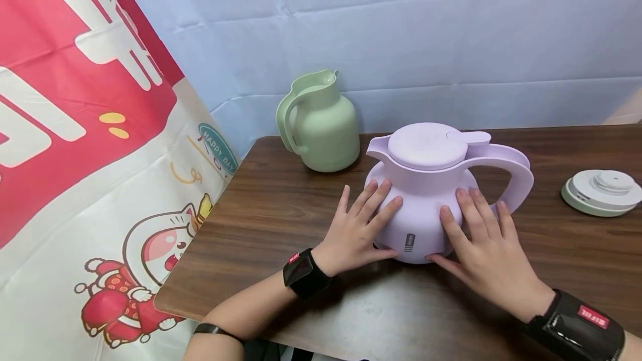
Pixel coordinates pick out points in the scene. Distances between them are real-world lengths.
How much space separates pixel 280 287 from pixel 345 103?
420 millimetres

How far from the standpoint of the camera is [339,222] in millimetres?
364

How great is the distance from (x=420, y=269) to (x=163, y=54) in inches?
28.58

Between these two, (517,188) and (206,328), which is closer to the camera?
(517,188)

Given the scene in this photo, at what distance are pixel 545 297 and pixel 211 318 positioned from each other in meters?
0.437

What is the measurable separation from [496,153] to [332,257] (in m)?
0.251

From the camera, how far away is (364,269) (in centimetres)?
45.6

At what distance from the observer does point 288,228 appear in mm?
543

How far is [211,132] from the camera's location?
0.794 m

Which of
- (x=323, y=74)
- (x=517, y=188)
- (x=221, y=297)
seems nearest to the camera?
(x=517, y=188)

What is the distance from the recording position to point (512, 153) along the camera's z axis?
27.4 centimetres

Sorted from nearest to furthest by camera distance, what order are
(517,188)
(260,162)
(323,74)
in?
(517,188)
(323,74)
(260,162)

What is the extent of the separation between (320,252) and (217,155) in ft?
2.114

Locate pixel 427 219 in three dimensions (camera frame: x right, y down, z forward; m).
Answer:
(0.143, 0.056, 0.307)

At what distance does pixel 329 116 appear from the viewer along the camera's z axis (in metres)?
0.506

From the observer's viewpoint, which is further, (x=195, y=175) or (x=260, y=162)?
(x=260, y=162)

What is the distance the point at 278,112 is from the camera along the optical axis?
0.479 metres

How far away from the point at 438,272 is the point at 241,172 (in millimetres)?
576

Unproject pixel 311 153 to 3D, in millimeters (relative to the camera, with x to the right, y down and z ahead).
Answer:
(-10, -71, 566)

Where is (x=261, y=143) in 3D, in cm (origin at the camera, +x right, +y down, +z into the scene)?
(-18.1, -13.8, 80.5)

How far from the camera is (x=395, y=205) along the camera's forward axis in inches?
12.21

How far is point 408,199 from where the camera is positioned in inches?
12.03

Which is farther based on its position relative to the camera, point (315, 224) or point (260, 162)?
point (260, 162)
